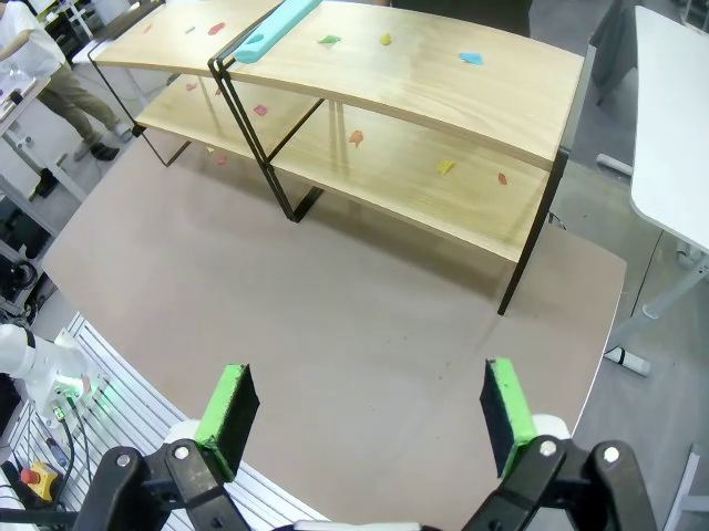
Camera-wise, the spot at pixel (357, 516) or the shelves at (443, 79), which is closer?
1) the spot at pixel (357, 516)
2) the shelves at (443, 79)
2
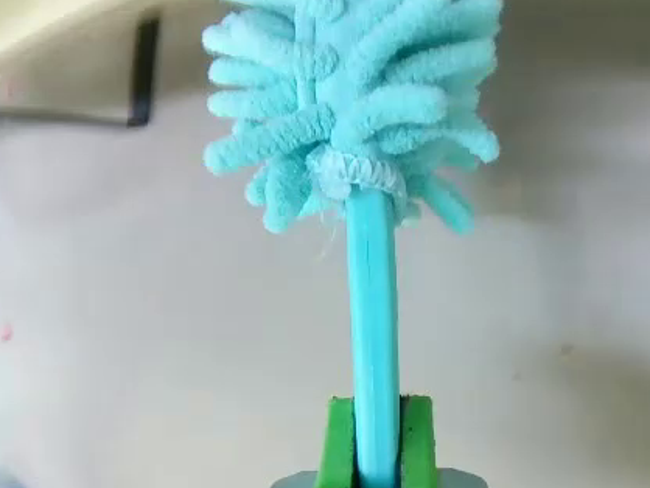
Camera-wise, the spot at pixel (383, 367) or the spot at pixel (199, 288), which is closer?
1) the spot at pixel (383, 367)
2) the spot at pixel (199, 288)
1
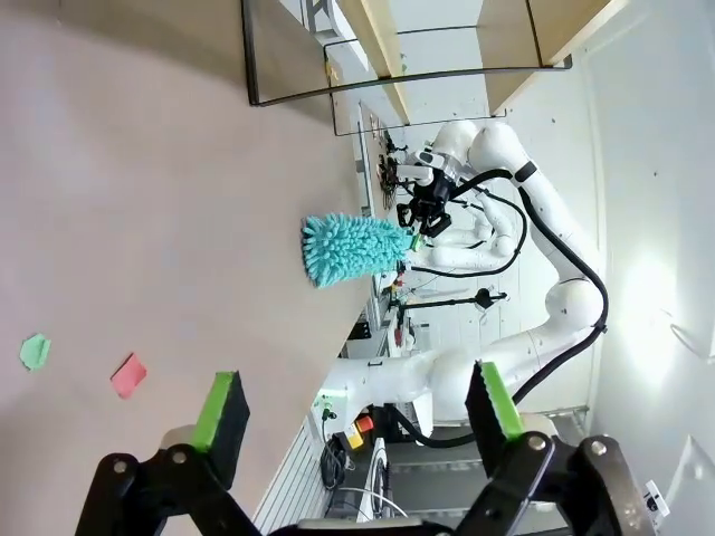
Camera-wise, the spot at pixel (650, 367) or the duster at (352, 248), which is closer?
1) the spot at pixel (650, 367)
2) the duster at (352, 248)
2
